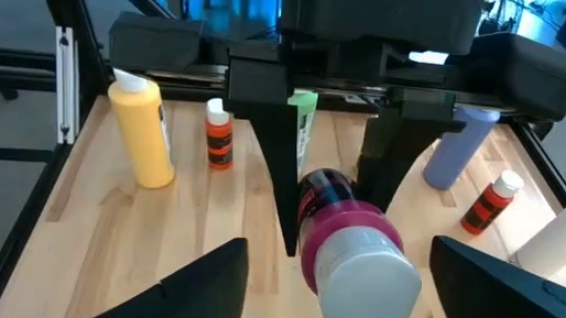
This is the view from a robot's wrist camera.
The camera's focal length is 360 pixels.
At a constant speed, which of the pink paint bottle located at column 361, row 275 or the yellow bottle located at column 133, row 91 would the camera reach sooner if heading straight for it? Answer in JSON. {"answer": "the pink paint bottle"}
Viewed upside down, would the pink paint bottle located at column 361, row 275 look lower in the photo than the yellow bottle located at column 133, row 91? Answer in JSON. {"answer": "no"}
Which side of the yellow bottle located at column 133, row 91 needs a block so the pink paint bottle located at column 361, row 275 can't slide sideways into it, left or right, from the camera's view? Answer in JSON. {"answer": "right"}
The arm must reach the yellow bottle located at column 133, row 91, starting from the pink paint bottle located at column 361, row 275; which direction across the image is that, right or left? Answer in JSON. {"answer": "left"}
